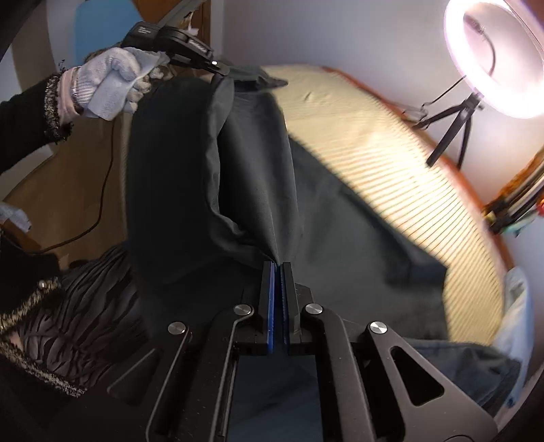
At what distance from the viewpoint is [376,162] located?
29.0 cm

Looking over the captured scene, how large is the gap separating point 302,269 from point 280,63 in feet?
3.200

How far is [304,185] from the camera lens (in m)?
0.244

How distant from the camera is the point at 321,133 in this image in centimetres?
30.3

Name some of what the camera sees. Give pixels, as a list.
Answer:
- ring light (500, 54)
- pants (251, 177)

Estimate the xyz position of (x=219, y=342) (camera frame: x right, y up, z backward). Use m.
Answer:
(-0.017, -0.041, -0.060)

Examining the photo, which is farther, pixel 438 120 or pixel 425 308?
pixel 438 120

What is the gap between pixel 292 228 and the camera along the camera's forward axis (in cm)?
15.4

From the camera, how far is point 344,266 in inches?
7.91

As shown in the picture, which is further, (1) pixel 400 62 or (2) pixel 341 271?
(1) pixel 400 62

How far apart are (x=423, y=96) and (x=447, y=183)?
25.2cm

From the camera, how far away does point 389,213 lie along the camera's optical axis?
241 mm

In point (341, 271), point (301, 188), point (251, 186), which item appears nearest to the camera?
point (251, 186)

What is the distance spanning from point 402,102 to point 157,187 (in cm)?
60.3

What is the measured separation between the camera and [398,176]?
28.1 cm

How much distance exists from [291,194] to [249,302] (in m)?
0.105

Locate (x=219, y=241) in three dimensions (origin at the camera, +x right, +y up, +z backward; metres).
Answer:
(-0.035, -0.015, -0.140)

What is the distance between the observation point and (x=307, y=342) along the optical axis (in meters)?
0.066
